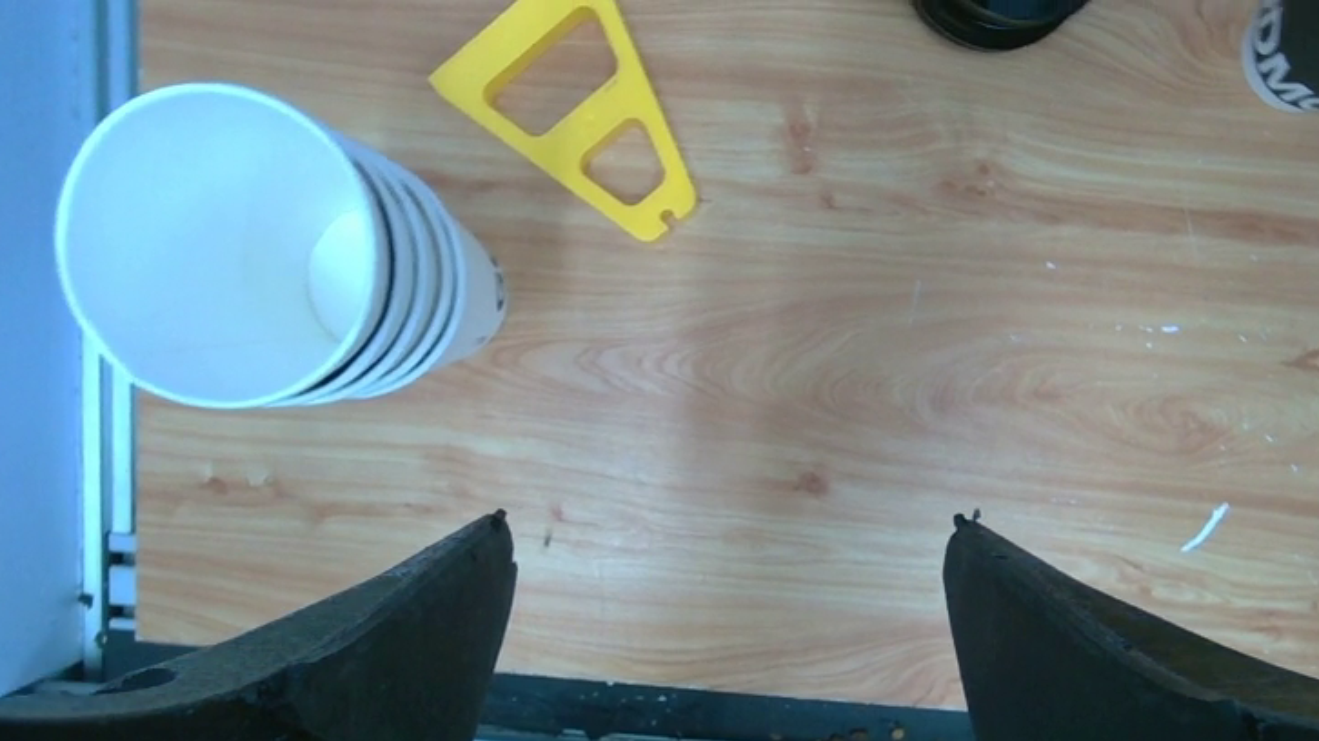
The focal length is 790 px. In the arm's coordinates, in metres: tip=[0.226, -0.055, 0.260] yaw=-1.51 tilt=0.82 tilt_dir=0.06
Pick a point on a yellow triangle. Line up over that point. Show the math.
Yellow triangle: at (473, 77)
Where the gripper would land: (726, 441)
Error right in the image ≈ -0.120 m
Error up in the image ≈ 0.172 m
Image right, in the arm's axes = (cos(yaw), sin(yaw)) = (cos(-1.51), sin(-1.51)) = (0.061, -0.998)
Image up, in the arm's axes = (-sin(yaw), cos(yaw)) = (0.998, 0.061)
Move = error right × image right + error up × image up = -0.120 × (0.061, -0.998) + 0.172 × (0.998, 0.061) = (0.164, 0.130) m
Goal = tip + move = (0.226, -0.055) + (0.164, 0.130) = (0.390, 0.075) m
Length of the move = √(0.164² + 0.130²) = 0.209 m
Already lined up (within 0.02 m)? 0.209 ≥ 0.02, so no
